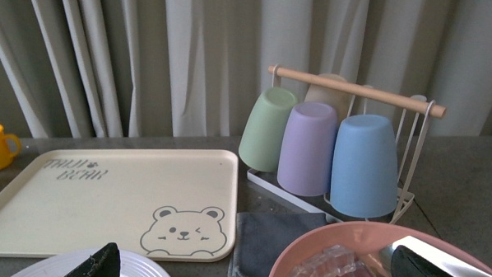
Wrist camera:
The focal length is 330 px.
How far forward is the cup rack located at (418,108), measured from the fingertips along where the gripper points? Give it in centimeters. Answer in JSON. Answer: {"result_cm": 28.4}
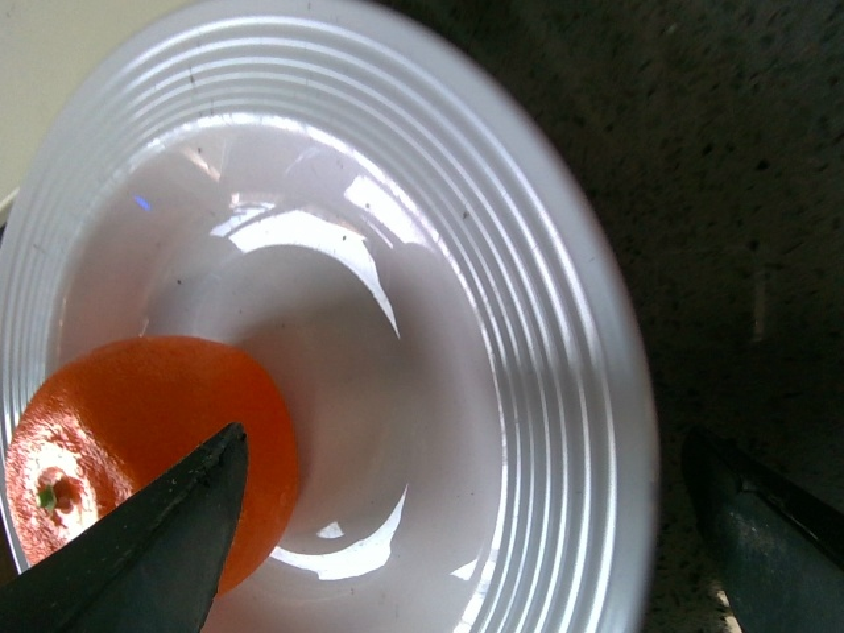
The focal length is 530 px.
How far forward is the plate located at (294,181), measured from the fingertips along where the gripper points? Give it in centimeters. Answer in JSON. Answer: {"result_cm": 6.2}
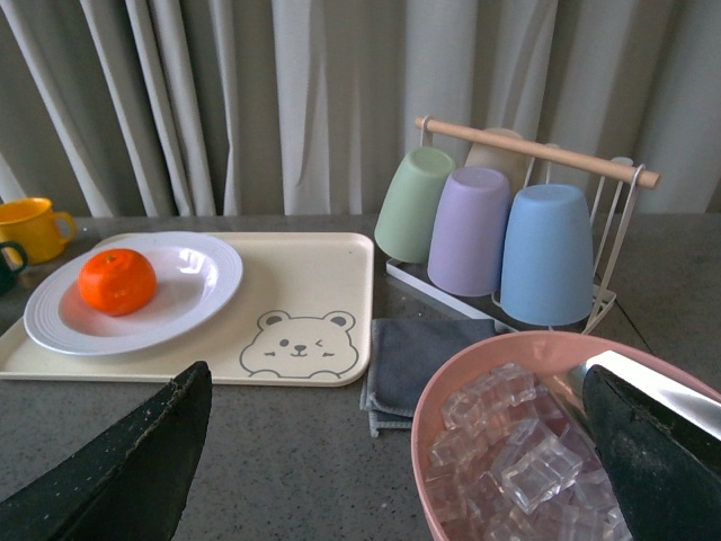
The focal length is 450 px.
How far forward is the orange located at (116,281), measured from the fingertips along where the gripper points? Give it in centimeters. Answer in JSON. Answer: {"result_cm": 32.2}
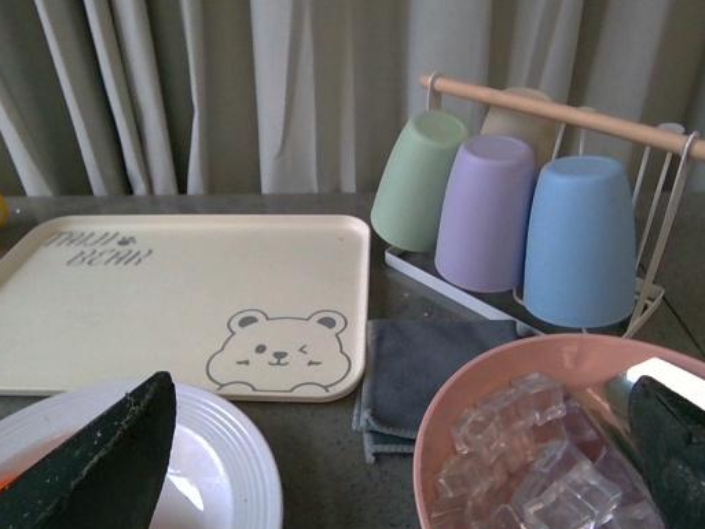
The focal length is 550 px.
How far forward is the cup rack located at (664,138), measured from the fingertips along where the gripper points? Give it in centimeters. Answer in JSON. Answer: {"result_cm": 29.0}
